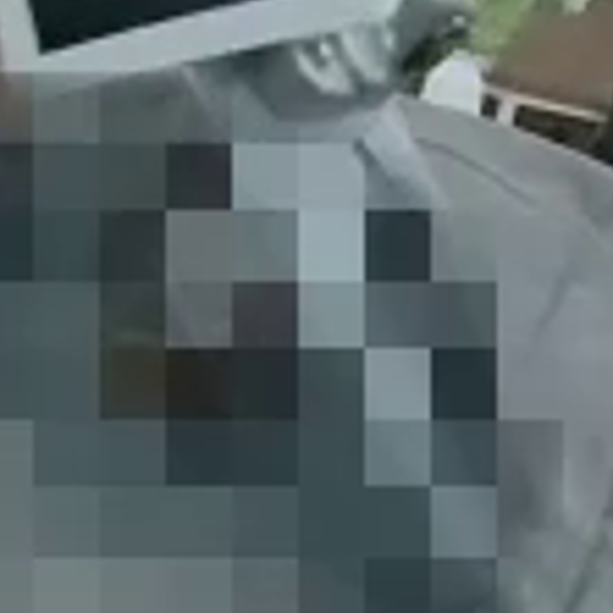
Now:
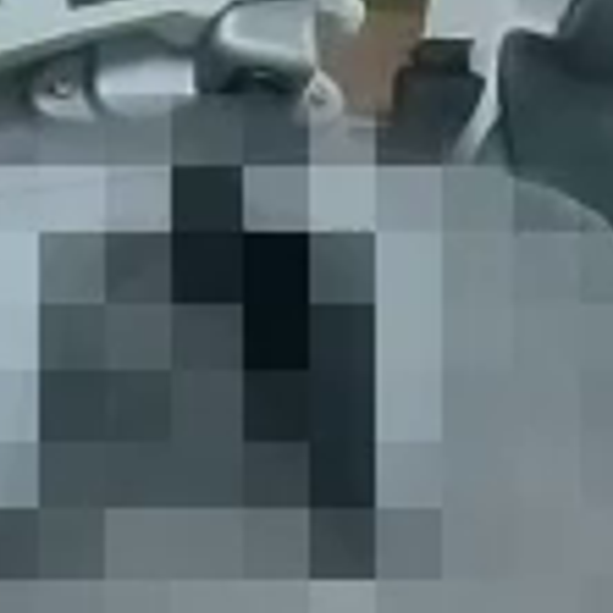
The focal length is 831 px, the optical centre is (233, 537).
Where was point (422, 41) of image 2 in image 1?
out of view
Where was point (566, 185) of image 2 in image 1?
out of view
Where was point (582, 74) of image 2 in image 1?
out of view
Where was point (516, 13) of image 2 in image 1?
out of view
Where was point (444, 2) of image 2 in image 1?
out of view
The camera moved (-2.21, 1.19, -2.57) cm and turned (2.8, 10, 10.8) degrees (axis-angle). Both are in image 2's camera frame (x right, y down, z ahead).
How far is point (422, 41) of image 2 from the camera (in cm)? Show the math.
Match in image 1: out of view, so can't triangulate
Depth ≈ 334.6 cm
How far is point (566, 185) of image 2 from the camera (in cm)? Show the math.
Match in image 1: out of view, so can't triangulate
Depth ≈ 100.3 cm
